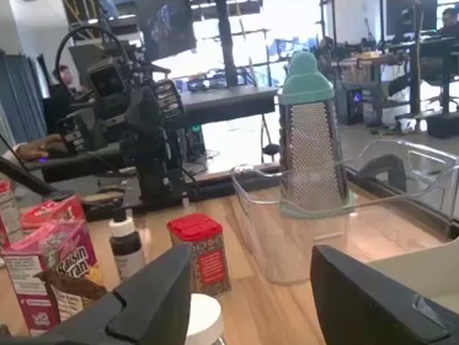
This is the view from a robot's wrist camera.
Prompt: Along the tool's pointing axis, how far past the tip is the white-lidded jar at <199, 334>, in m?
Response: ~0.088 meters.

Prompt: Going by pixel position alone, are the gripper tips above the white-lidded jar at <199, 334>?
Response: Yes.

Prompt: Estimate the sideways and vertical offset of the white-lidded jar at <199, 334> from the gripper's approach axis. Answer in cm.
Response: Left 2.3 centimeters / down 10.2 centimeters.

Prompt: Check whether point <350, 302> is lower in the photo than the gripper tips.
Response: Yes.

